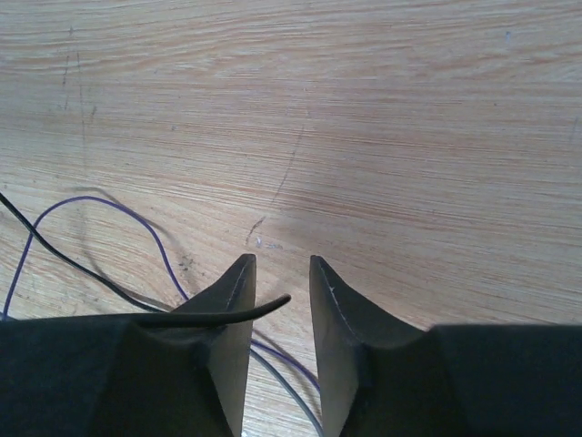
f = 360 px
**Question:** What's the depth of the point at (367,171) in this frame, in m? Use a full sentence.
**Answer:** The image puts the point at (367,171) at a depth of 0.158 metres.

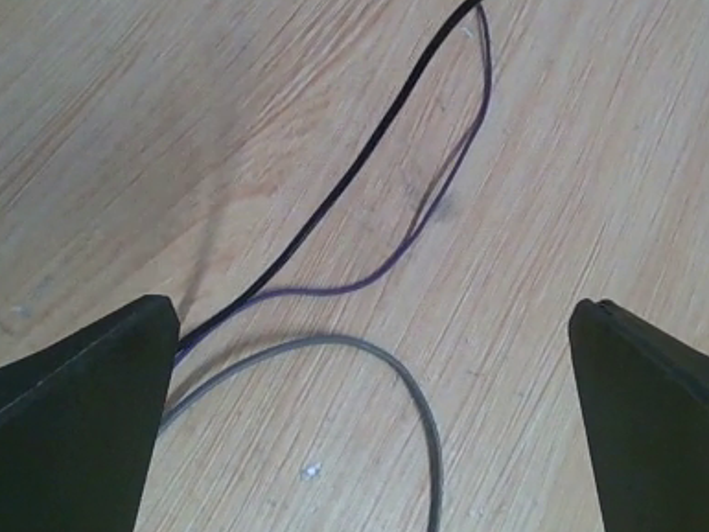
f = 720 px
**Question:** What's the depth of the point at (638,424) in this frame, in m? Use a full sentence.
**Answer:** The image puts the point at (638,424) at a depth of 0.110 metres.

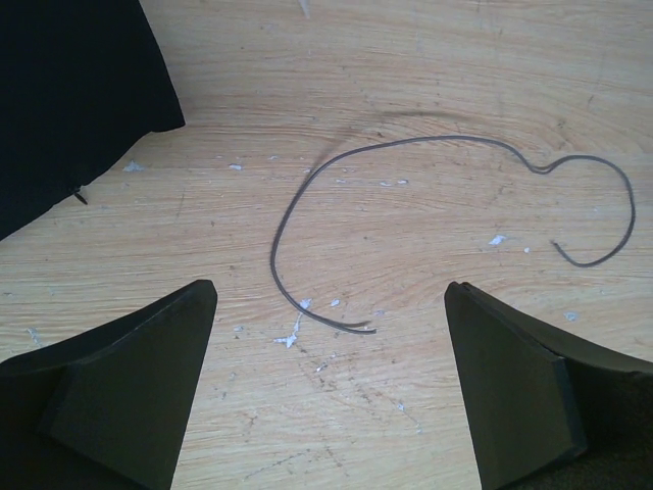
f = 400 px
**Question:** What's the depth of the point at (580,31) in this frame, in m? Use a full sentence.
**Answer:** The image puts the point at (580,31) at a depth of 0.376 metres.

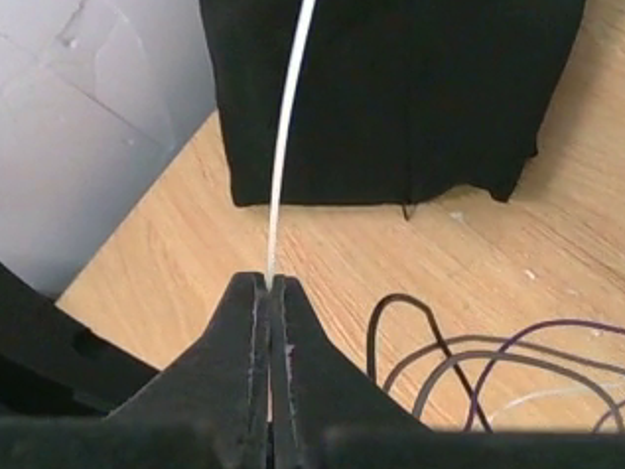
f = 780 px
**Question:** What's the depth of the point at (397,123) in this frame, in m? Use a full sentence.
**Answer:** The image puts the point at (397,123) at a depth of 0.521 metres.

